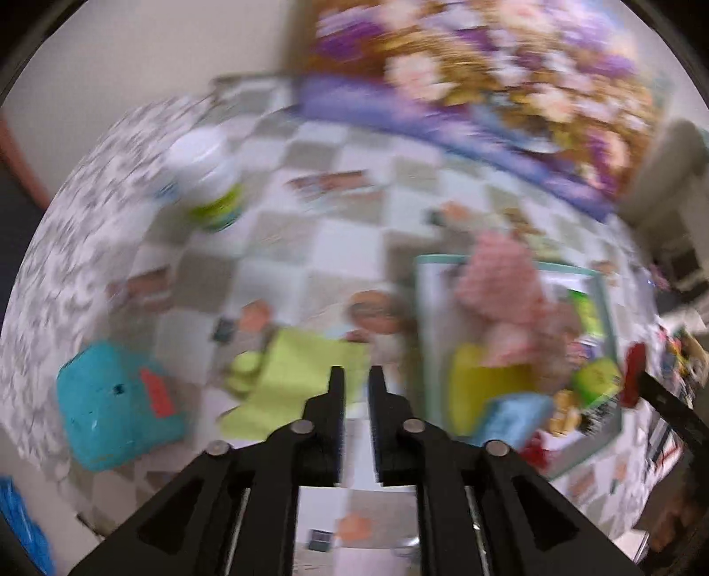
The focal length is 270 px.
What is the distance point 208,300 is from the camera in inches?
8.88

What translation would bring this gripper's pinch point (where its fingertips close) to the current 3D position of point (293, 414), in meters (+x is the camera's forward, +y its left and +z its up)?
(0.065, 0.046, -0.050)

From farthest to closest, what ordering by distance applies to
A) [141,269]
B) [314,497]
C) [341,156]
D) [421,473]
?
1. [341,156]
2. [141,269]
3. [314,497]
4. [421,473]

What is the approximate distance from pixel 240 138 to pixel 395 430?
39.1cm

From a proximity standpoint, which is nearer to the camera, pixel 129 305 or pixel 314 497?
pixel 314 497

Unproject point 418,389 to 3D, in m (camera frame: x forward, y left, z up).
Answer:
(0.221, -0.056, -0.073)

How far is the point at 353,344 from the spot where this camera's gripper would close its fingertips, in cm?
9.7

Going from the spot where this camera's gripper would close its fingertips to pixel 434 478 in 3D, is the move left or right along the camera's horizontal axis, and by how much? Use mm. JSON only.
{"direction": "right", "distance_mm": 21}

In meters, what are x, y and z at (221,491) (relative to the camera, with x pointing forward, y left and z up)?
(0.052, 0.034, -0.048)

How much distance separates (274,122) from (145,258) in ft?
0.854

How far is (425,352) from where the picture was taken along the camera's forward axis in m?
0.205

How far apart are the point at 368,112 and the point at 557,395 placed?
0.419m

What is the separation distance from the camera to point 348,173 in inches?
11.56

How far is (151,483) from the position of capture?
15.8 centimetres

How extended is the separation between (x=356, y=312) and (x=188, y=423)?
181mm

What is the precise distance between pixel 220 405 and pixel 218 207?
0.559ft

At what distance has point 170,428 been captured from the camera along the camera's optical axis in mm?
159

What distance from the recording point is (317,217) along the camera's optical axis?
26.8 centimetres

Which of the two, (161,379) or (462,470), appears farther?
(161,379)

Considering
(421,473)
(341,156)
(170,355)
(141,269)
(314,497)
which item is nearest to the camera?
(421,473)

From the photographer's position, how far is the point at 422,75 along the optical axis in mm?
252

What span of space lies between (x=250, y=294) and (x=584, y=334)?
0.355 meters

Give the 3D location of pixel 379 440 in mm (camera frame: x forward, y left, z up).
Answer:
(75, -8, -41)

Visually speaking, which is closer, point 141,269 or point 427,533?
point 427,533

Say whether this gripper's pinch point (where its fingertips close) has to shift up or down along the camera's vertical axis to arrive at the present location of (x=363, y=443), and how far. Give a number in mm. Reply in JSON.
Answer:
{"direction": "down", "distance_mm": 78}

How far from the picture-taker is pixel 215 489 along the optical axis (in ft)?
0.166

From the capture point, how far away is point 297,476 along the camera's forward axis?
6.3cm
